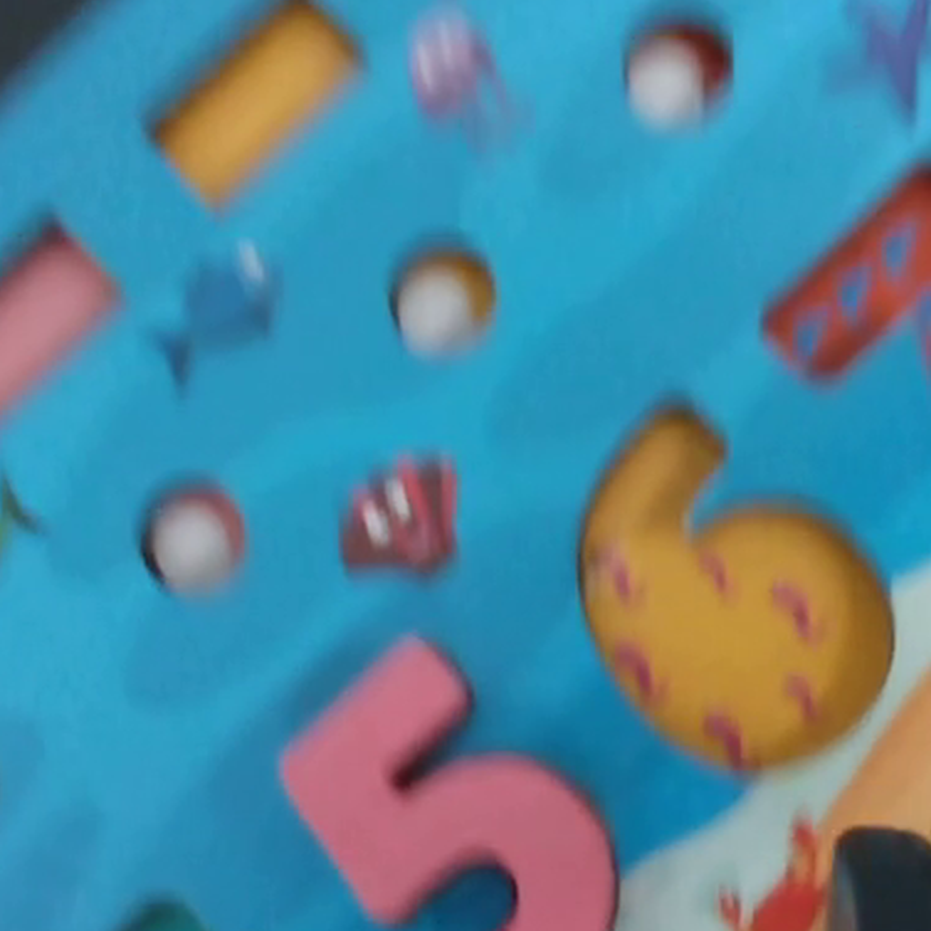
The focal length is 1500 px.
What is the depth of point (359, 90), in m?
0.173
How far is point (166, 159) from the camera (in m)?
0.175
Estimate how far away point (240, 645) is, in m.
0.166
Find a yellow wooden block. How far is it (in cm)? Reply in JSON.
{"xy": [292, 60], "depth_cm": 17.5}
